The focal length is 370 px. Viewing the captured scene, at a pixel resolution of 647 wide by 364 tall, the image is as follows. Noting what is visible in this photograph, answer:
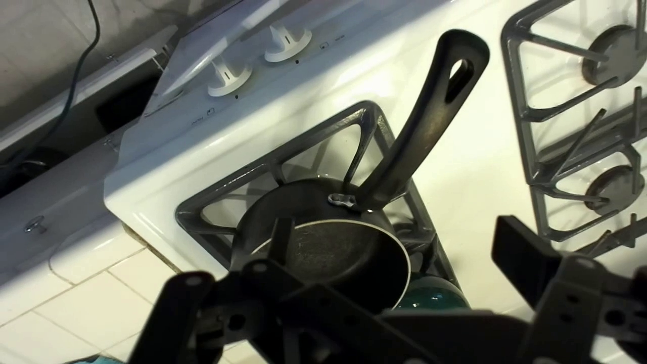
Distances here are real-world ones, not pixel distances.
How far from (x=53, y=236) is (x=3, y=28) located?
0.95 meters

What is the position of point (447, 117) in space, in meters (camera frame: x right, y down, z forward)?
(0.082, -0.046, 0.250)

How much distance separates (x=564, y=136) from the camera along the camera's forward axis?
48.1 centimetres

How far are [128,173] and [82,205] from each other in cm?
21.5

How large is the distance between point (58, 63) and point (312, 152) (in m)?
1.12

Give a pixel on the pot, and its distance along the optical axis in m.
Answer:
(304, 208), 0.339 m

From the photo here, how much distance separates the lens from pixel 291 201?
13.87 inches

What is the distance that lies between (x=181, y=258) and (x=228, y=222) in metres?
0.07

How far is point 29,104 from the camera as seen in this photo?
3.902ft

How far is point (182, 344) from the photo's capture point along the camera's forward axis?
85 millimetres

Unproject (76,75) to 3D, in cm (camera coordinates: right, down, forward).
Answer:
(-54.8, -24.1, 81.3)

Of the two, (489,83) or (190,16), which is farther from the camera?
(190,16)

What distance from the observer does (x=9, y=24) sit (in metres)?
1.07

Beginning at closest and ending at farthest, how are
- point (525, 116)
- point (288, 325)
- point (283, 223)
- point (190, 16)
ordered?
point (288, 325)
point (283, 223)
point (525, 116)
point (190, 16)

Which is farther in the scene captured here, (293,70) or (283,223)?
(293,70)

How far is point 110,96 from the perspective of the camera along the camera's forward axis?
3.354 ft

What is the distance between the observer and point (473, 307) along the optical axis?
2.110ft

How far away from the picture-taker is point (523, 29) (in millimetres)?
375
